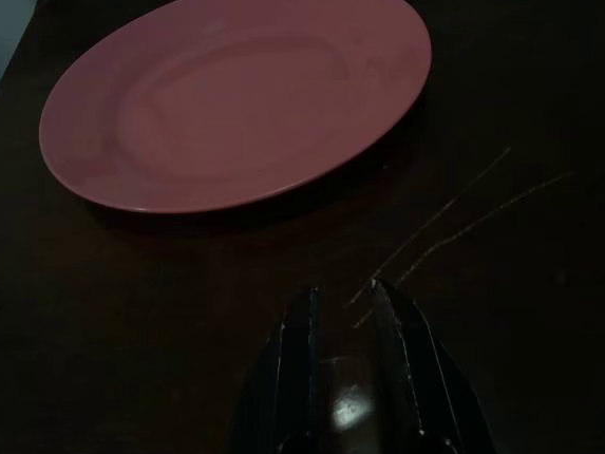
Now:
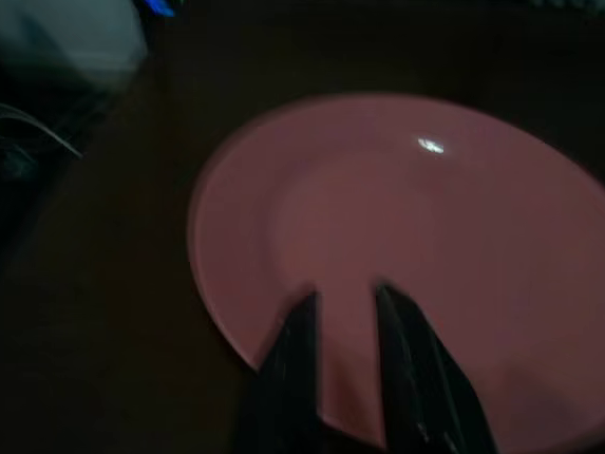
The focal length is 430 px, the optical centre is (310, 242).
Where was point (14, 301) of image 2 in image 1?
[3, 121]
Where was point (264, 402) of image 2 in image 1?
on the gripper
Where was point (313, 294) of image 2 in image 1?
on the gripper
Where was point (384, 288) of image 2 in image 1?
on the gripper
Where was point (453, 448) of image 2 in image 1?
on the gripper
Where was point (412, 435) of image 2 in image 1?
on the gripper
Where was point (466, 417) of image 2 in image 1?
on the gripper
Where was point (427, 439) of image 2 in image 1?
on the gripper
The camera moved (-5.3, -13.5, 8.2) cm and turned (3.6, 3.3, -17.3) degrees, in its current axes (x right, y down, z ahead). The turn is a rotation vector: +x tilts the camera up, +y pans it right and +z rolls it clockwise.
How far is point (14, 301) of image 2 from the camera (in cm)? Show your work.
In image 1: (3, 121)
Lens distortion: small
Without the rotation = (3, 121) rotated by (-3.6, -3.3, 17.3) degrees = (20, 55)
Parallax in y = 55 - 301 = -246 px
Pixels from centre = 55 - 242 = -187 px
Depth = (focal length * move down - pixels from centre * move ahead) / parallax = (430 * (-13.5) - (-187) * 8.2) / (-246) = (-5805 - (-1533.4)) / (-246) = -4271.6 / (-246) = 17.4 cm
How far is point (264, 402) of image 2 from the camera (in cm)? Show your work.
In image 1: it moves with the camera, so can't triangulate
Estimated depth ~ 7.3 cm
